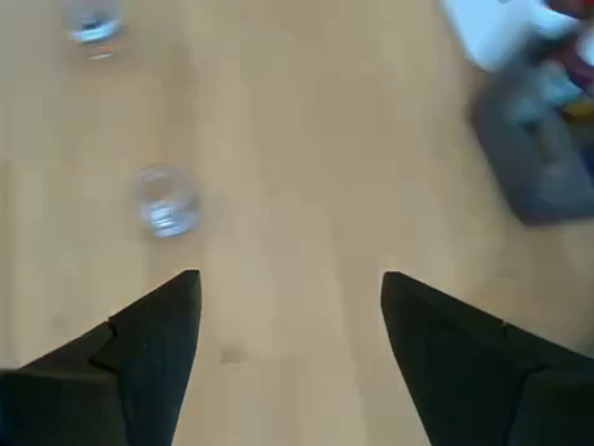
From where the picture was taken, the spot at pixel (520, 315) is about 323 millimeters away.
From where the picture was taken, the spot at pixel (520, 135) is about 308 millimeters away.
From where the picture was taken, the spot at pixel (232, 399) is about 277 millimeters away.
